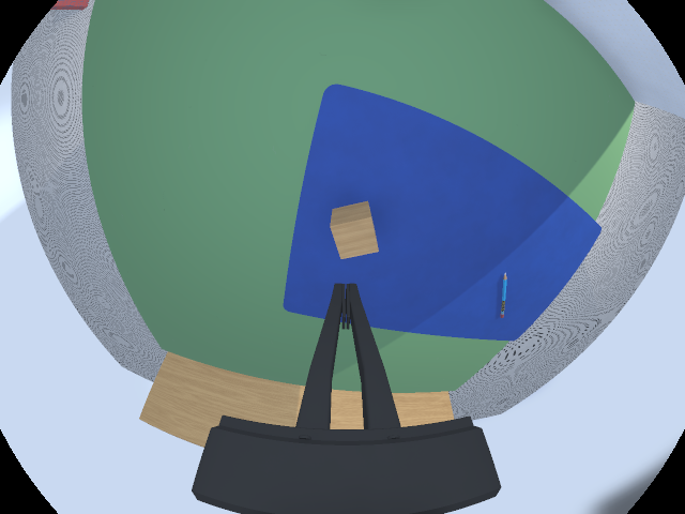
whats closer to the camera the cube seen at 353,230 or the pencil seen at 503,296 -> The cube is in front.
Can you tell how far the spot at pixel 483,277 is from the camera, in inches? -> Approximately 14.4 inches.
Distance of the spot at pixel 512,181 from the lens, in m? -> Close to 0.264 meters.
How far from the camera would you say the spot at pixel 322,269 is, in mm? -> Close to 360 millimeters.
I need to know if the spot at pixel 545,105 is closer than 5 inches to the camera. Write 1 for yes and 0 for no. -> 0
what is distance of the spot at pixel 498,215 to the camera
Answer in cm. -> 29.6 centimeters, roughly.
